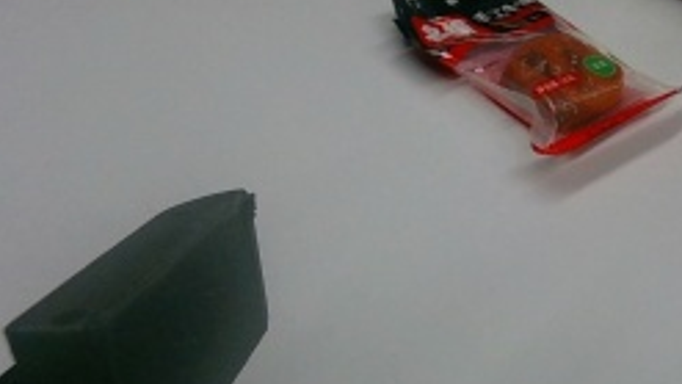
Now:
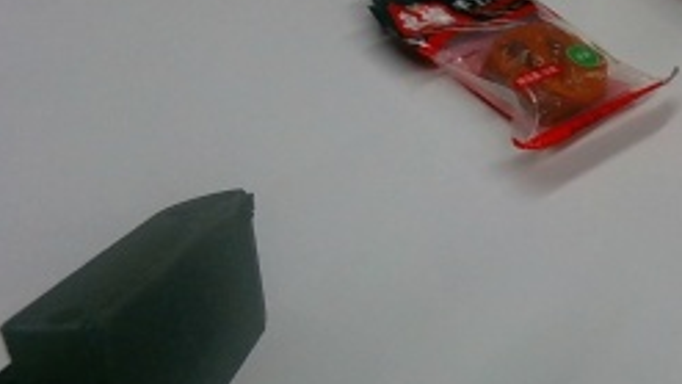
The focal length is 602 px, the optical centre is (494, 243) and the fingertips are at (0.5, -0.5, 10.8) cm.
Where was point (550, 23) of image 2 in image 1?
[567, 34]
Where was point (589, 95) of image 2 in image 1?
[605, 103]
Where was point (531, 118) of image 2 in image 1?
[549, 125]
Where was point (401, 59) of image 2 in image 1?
[424, 69]
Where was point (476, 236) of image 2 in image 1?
[495, 237]
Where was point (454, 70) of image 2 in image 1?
[474, 79]
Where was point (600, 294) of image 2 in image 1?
[614, 294]
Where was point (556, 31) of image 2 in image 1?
[573, 42]
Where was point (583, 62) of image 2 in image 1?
[600, 71]
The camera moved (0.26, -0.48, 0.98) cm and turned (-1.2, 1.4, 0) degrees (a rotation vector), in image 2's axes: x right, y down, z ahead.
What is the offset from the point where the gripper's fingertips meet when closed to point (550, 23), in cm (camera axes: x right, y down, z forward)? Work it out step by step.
In image 1: (567, 34)
Lens distortion: small
With the camera's turn undone = (567, 34) rotated by (1.2, -1.4, 0) degrees = (553, 20)
Disparity in x = 553 - 550 = 3 px, too small to triangulate
Estimated depth ~ 32.6 cm
Right of the camera = (x - centre x) * depth / focal length = (550 - 494) * 32.6 / 602 = 3.0 cm
Down from the camera = (y - centre y) * depth / focal length = (23 - 243) * 32.6 / 602 = -11.9 cm
Offset = (right, down, depth) - fingertips = (3.0, -11.9, 32.6) - (0.5, -0.5, 10.8) = (2.5, -11.4, 21.8) cm
Is that point where the fingertips would close? no
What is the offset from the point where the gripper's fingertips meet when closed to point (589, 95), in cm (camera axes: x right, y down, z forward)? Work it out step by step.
In image 1: (605, 103)
Lens distortion: small
With the camera's turn undone = (605, 103) rotated by (1.2, -1.4, 0) degrees = (590, 90)
Disparity in y = 90 - 95 = -5 px, too small to triangulate
Estimated depth ~ 28.8 cm
Right of the camera = (x - centre x) * depth / focal length = (589 - 494) * 28.8 / 602 = 4.5 cm
Down from the camera = (y - centre y) * depth / focal length = (95 - 243) * 28.8 / 602 = -7.1 cm
Offset = (right, down, depth) - fingertips = (4.5, -7.1, 28.8) - (0.5, -0.5, 10.8) = (4.0, -6.6, 18.0) cm
Is that point where the fingertips would close? no
